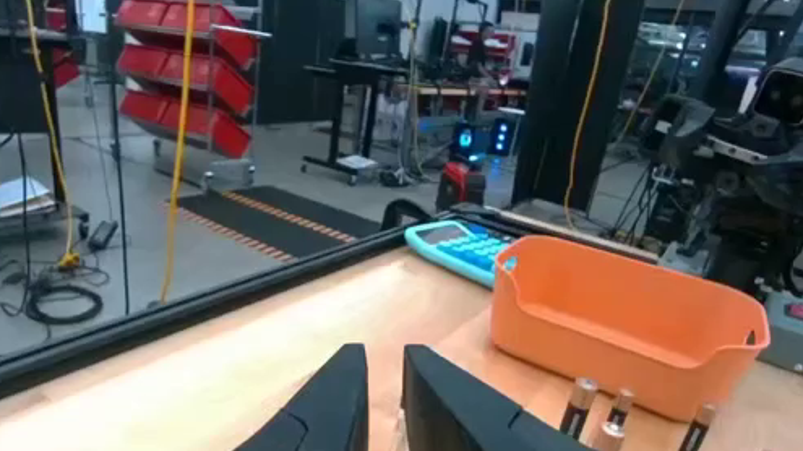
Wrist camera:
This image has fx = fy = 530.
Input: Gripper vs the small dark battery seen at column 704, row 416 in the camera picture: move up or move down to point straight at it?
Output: down
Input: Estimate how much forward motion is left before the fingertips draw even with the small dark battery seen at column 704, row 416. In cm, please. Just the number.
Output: 20.7
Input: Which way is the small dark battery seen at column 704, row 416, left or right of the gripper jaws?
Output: right
